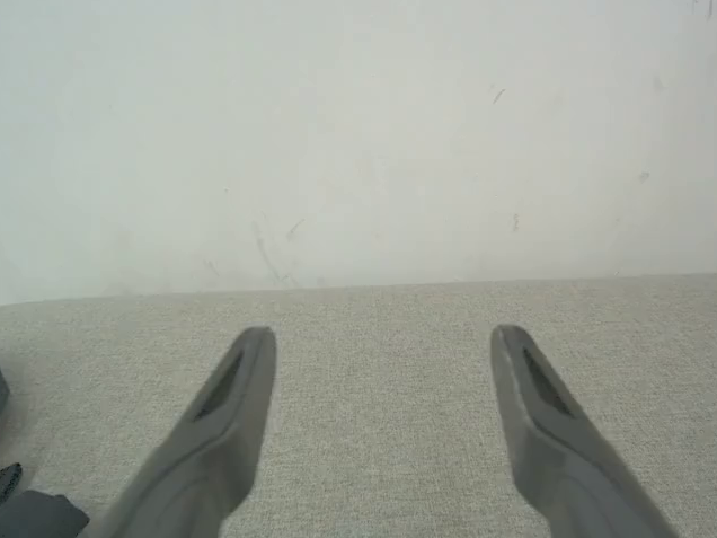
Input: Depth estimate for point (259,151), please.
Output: 53.0cm
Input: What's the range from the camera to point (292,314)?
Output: 41.5cm
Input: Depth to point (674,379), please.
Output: 30.9cm
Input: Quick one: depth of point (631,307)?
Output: 39.0cm
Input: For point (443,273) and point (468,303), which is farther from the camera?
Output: point (443,273)
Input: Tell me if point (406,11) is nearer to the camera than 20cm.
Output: no
